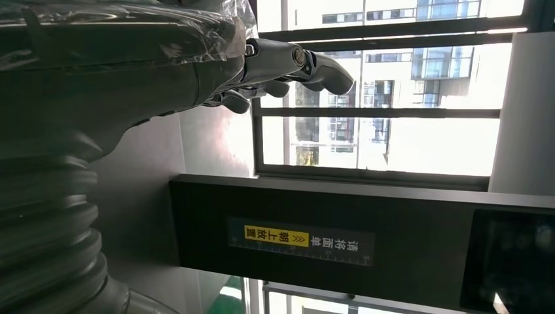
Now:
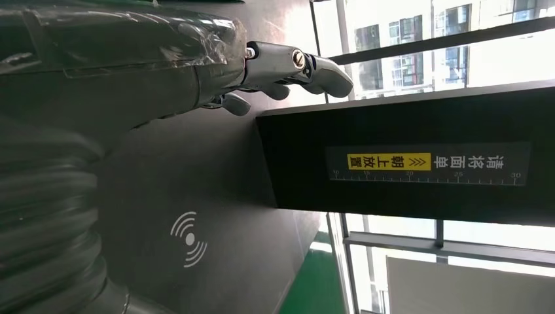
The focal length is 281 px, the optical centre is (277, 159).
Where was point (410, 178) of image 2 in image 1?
[292, 251]
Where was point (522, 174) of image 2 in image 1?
[370, 258]
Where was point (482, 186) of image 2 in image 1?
[344, 264]
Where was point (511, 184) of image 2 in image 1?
[363, 264]
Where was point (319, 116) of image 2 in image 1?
[223, 190]
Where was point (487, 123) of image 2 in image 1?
[347, 215]
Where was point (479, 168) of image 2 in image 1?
[342, 249]
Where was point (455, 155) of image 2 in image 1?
[326, 237]
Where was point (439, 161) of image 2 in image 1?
[314, 240]
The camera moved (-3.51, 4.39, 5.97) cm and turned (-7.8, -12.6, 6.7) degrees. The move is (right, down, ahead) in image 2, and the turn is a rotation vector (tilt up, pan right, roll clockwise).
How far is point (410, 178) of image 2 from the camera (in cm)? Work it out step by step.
In image 1: (292, 251)
Lens distortion: small
Without the rotation = (292, 251) rotated by (7.8, 12.6, -6.7) degrees = (363, 207)
Shift in x = 363 − 410 = -47 px
Pixels from centre = 363 − 277 = 86 px
Depth = (focal length × move right − pixels from centre × move ahead) ÷ shift = (281 × (-3.51) − 86 × 5.97) ÷ (-47) = (-986.31 − 513.42) ÷ (-47) = -1499.73 ÷ (-47) = 31.9 cm
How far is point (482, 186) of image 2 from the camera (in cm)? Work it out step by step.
In image 1: (344, 264)
Lens distortion: small
Without the rotation = (344, 264) rotated by (7.8, 12.6, -6.7) degrees = (420, 217)
Shift in x = 420 − 482 = -62 px
Pixels from centre = 420 − 277 = 143 px
Depth = (focal length × move right − pixels from centre × move ahead) ÷ shift = (281 × (-3.51) − 143 × 5.97) ÷ (-62) = (-986.31 − 853.71) ÷ (-62) = -1840.02 ÷ (-62) = 29.7 cm
